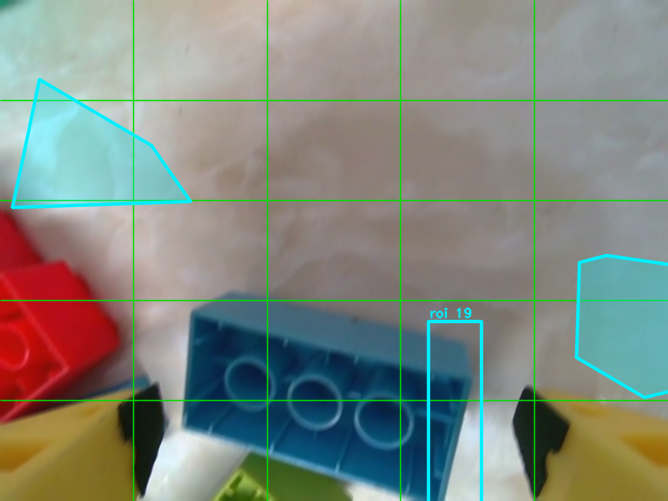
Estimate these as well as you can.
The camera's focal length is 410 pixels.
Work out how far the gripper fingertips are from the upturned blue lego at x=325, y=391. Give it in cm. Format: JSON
{"value_cm": 1.0}
